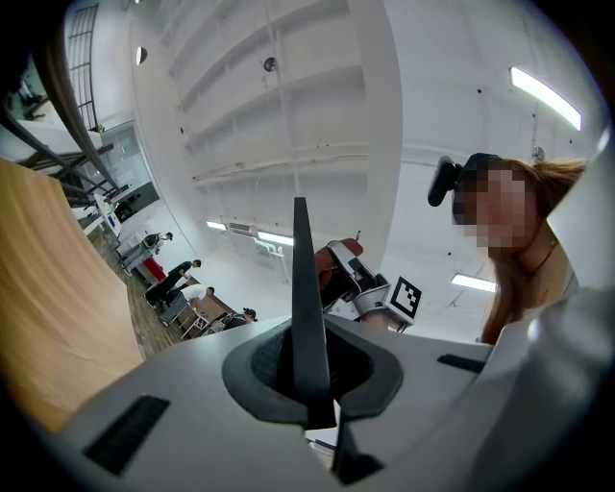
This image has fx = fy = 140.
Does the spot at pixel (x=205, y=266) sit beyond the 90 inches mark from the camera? yes
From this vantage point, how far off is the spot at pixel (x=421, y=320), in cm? 279.9 centimeters from the camera.
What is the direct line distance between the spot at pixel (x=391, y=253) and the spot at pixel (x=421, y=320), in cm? About 207.5 centimeters.
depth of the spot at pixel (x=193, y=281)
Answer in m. Somewhere near 4.435 meters.
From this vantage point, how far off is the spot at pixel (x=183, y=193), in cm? Roughly 420.3 centimeters.
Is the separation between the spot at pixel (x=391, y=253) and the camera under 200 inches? yes
